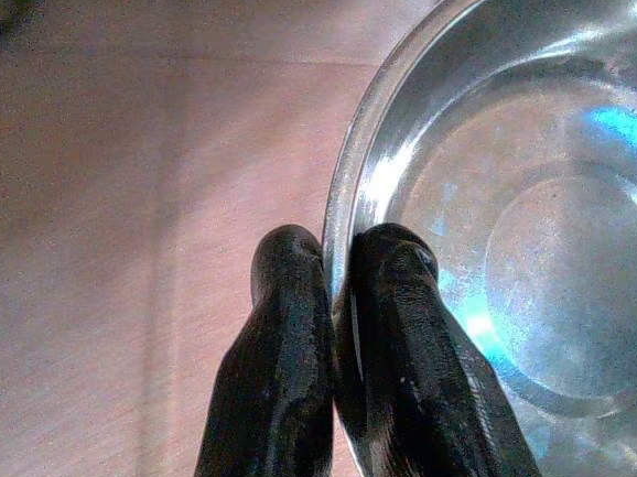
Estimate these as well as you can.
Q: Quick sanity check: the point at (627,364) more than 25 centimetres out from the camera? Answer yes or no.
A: No
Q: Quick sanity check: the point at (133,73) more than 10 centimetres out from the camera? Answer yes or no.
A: Yes
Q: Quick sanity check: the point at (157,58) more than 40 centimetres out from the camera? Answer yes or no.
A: No
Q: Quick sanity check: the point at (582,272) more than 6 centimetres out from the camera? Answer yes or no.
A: Yes
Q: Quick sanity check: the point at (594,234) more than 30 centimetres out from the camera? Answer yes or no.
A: No
